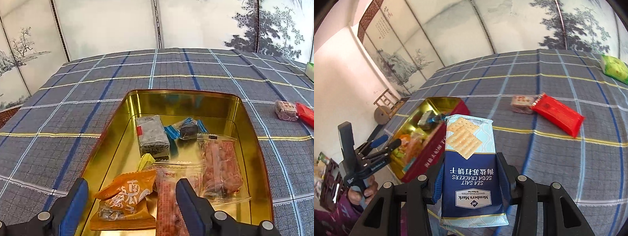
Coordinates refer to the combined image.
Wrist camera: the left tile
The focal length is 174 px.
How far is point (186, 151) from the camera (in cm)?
22.4
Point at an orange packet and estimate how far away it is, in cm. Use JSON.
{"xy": [127, 202], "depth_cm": 15.0}
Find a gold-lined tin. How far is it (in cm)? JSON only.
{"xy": [189, 93], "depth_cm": 24.6}
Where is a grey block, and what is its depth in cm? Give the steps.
Position in the image: (151, 137)
Edges: (138, 140), (166, 136)
Size in pixels = √((166 - 138)² + (140 - 136)²) = 28 px
Real size ≈ 3.6 cm
Depth = focal length · real size / size in pixels = 174 · 3.6 / 28 = 22.4 cm
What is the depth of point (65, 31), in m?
0.735
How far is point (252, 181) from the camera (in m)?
0.155
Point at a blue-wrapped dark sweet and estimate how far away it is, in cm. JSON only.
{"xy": [186, 128], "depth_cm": 22.6}
